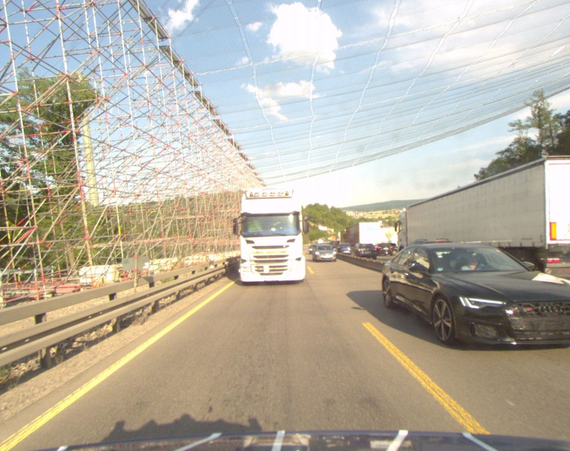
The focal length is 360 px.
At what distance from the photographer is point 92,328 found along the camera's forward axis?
5390 mm

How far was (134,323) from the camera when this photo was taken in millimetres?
7357

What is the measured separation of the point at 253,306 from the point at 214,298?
2.14m

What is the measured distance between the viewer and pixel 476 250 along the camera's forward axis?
16.6 m

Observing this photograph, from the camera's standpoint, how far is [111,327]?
658cm

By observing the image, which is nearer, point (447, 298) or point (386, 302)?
point (447, 298)

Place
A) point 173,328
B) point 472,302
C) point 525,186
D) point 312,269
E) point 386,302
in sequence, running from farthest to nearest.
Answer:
point 312,269
point 525,186
point 386,302
point 173,328
point 472,302

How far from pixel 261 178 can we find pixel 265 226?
65.9 metres

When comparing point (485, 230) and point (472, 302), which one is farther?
point (485, 230)

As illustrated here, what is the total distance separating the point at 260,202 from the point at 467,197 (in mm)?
10135

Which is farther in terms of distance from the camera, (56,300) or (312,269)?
(312,269)

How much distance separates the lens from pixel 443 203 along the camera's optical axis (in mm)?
19705

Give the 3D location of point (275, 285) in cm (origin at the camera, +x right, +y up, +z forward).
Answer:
(-35, -231, 1368)

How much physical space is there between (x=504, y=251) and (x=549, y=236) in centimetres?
281

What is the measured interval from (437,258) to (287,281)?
6.51 metres

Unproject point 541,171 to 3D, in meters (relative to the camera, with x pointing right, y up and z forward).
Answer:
(8.36, 1.72, 11.99)

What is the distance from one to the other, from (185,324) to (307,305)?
10.9ft

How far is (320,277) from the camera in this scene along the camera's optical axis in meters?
16.8

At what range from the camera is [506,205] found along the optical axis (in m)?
14.0

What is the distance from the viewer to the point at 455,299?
220 inches

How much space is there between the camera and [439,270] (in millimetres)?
7990

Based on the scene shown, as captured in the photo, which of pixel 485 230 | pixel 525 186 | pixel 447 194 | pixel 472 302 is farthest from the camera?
pixel 447 194

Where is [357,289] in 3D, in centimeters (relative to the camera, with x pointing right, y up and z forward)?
(252, -223, 1244)
